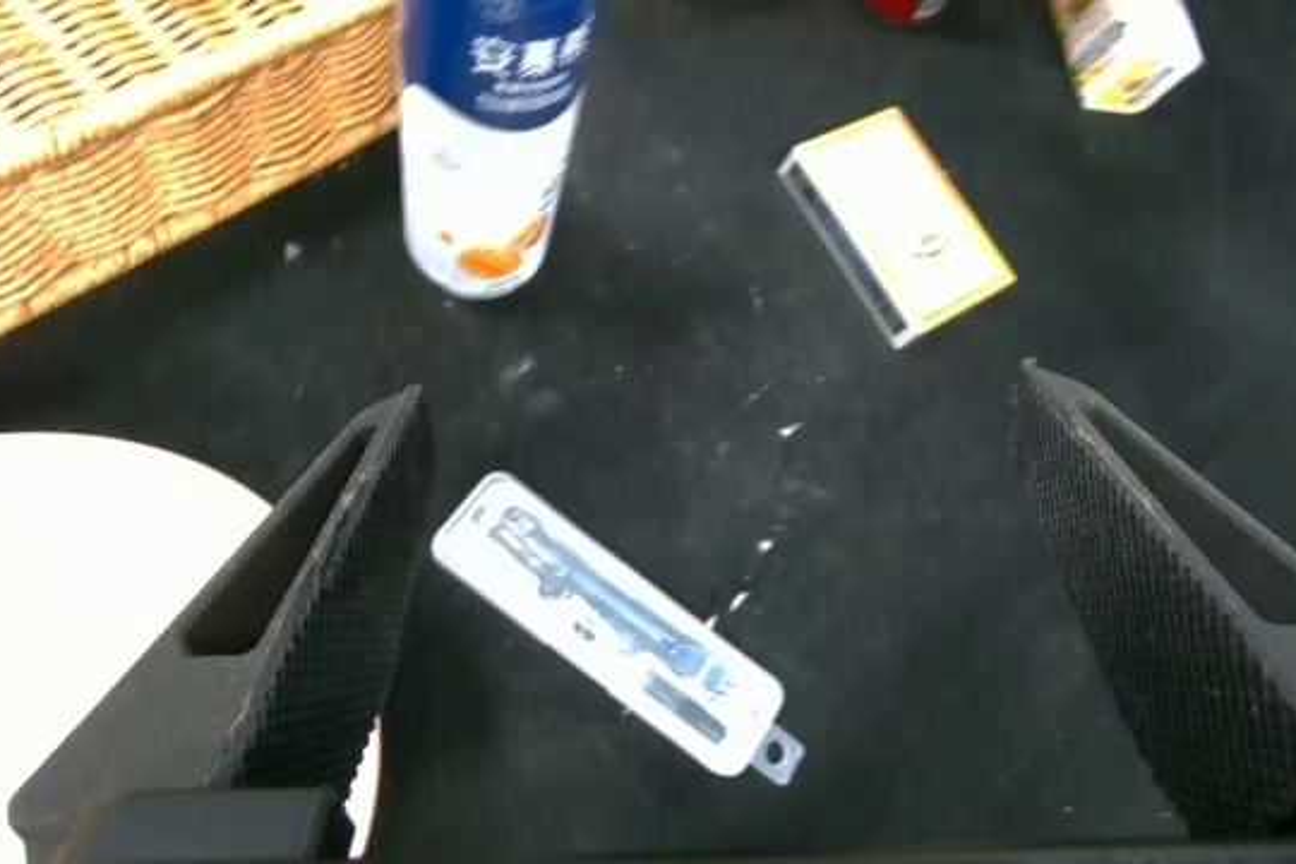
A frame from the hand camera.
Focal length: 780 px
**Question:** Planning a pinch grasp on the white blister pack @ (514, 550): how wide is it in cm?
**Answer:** ~3.5 cm

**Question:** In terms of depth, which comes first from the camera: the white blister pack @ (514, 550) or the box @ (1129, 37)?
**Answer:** the white blister pack

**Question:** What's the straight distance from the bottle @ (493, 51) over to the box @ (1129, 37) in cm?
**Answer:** ~36.1 cm

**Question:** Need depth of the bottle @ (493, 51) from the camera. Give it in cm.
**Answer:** ~17.4 cm

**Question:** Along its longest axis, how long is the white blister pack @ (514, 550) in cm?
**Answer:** ~14.5 cm

